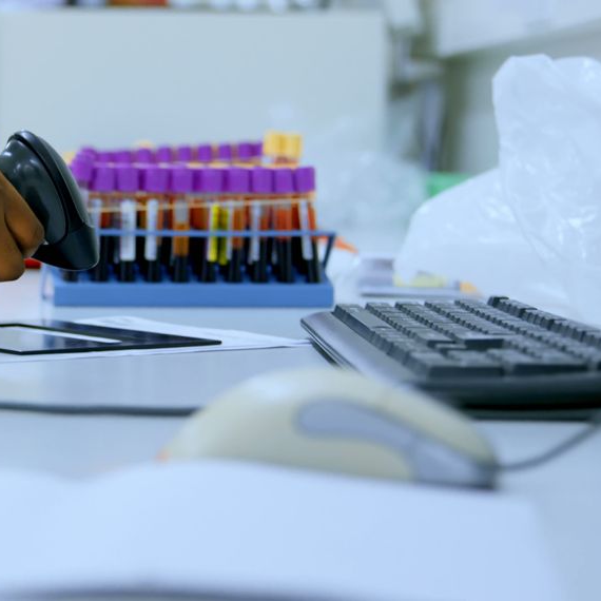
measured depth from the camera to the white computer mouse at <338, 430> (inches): 22.2
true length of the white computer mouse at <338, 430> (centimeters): 11.0
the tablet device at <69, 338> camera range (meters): 0.887
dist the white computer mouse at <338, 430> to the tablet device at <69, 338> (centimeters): 33.8
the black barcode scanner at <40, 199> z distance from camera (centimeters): 86.4
